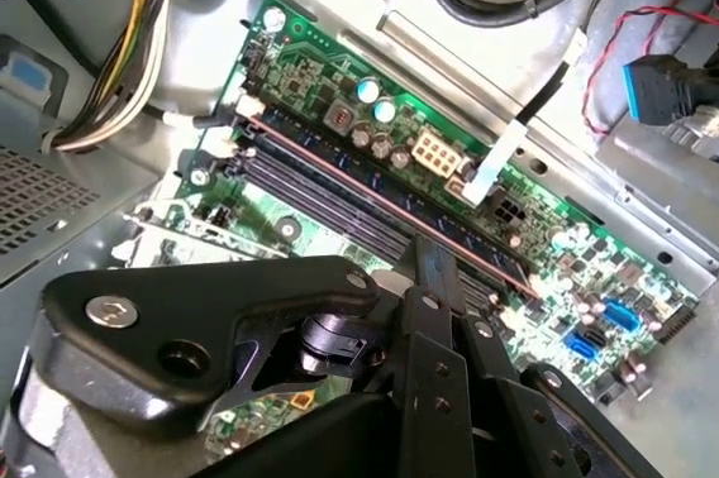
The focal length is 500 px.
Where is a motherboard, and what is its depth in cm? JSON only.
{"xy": [333, 161], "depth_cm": 19.0}
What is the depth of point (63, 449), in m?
0.067
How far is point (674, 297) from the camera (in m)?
0.253
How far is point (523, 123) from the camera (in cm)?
20.3
